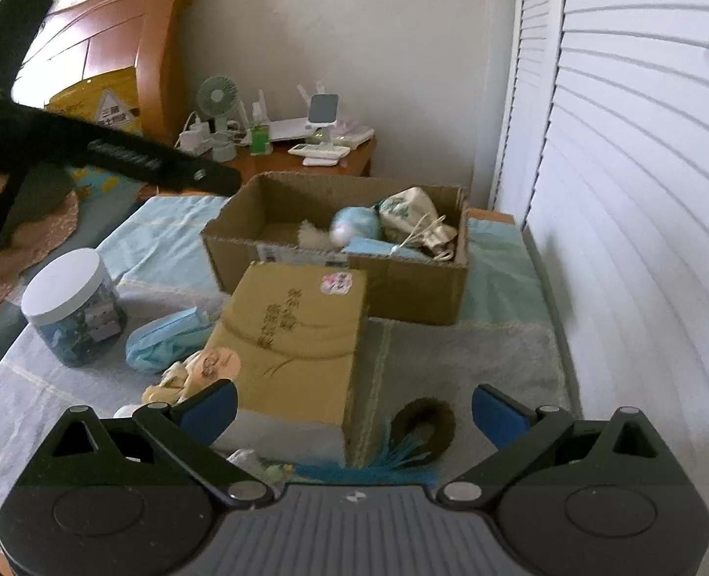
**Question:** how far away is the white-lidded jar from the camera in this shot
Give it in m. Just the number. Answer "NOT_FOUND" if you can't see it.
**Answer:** 0.244

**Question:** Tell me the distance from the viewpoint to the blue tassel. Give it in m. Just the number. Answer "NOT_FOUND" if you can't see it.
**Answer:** 0.204

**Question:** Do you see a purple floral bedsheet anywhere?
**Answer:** no

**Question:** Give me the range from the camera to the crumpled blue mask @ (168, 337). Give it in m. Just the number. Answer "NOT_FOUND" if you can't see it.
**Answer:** 0.258

